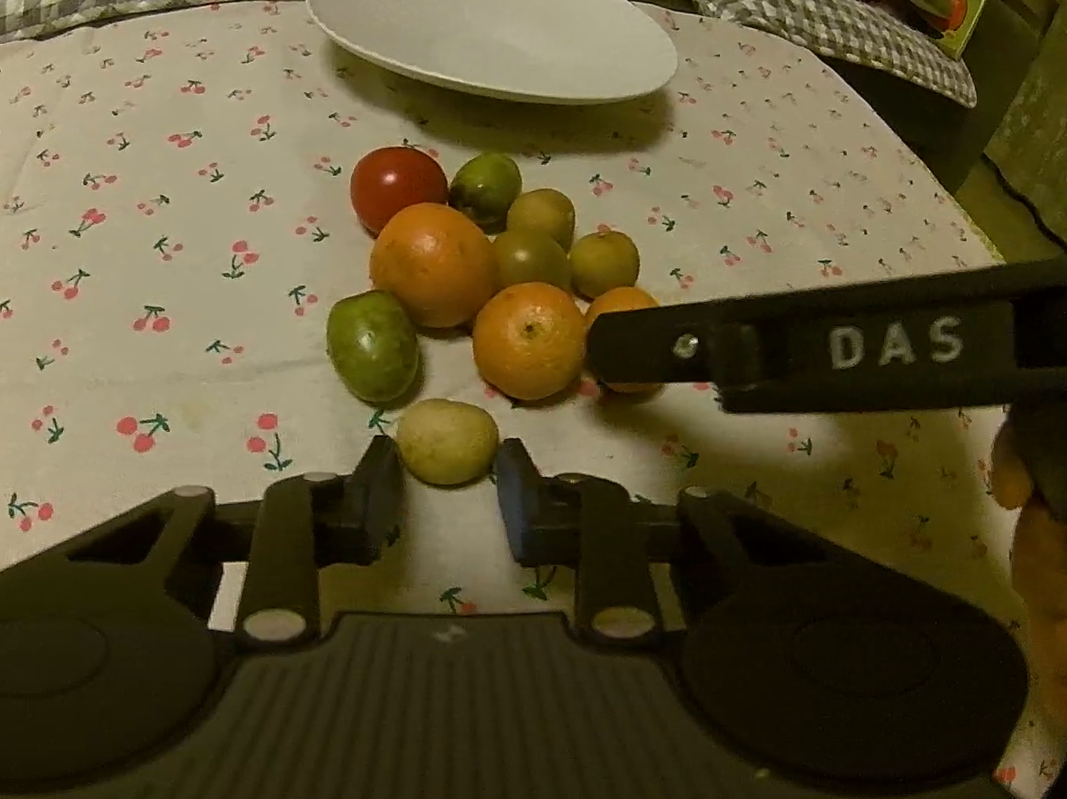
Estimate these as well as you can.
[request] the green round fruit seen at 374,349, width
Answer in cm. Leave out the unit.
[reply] 2.6
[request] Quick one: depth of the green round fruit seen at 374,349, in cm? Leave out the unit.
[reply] 17.0
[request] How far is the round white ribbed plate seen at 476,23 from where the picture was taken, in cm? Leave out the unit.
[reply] 35.5
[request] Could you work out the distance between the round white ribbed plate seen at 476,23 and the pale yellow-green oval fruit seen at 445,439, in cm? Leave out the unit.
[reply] 30.0
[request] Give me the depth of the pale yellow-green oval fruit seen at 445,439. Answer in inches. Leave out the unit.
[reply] 6.0
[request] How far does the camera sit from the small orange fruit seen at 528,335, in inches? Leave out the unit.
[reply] 6.8
